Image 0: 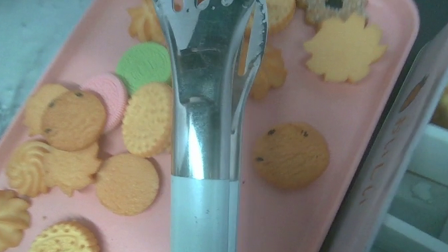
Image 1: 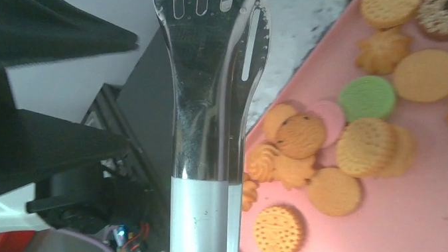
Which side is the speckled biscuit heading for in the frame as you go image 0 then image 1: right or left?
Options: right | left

right

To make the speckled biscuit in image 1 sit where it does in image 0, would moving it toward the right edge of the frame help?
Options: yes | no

no

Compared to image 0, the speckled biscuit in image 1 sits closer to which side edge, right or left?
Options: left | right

right

